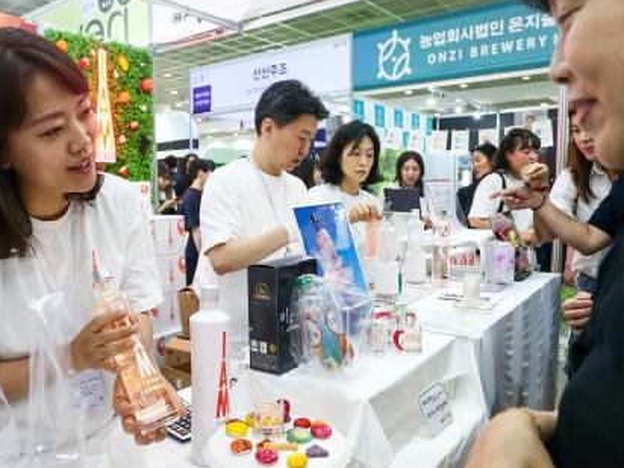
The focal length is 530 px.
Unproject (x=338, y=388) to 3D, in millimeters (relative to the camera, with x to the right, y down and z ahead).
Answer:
(56, 343, 1171)

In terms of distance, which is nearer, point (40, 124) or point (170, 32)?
point (40, 124)

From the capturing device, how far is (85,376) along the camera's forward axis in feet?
3.57

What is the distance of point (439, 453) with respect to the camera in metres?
1.24

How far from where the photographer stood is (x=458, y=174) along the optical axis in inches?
292

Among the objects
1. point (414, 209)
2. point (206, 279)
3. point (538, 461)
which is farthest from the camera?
point (414, 209)

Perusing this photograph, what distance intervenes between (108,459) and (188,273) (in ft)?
11.7

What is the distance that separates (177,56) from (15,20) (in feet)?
27.9

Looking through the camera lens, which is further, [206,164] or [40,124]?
[206,164]

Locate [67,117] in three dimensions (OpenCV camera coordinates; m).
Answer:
(-0.53, -0.25, 1.09)

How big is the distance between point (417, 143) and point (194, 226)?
174 inches

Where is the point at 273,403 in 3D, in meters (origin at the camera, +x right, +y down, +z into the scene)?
(-0.08, 0.34, 1.05)

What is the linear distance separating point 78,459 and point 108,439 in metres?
0.31

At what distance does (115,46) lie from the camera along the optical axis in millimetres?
3825

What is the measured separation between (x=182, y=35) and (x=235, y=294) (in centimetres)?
259

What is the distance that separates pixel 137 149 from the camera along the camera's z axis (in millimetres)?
4014

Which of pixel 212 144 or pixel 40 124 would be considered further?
pixel 212 144

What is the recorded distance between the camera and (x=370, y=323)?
4.55 feet

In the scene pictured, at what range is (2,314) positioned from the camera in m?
1.06

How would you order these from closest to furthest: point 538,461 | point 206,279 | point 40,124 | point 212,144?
point 538,461 < point 40,124 < point 206,279 < point 212,144

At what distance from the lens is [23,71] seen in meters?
1.01

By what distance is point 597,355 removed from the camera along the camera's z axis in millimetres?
733

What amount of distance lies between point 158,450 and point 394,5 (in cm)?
854
